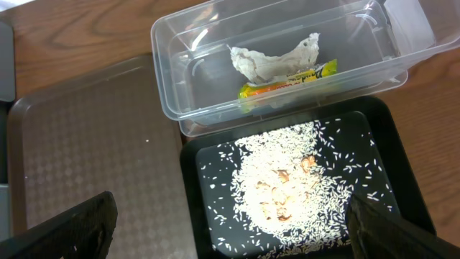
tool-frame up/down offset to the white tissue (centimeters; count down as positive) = -1.3
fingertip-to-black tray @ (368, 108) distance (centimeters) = 29.1
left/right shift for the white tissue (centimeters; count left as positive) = -4.3
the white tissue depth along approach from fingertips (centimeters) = 26.5
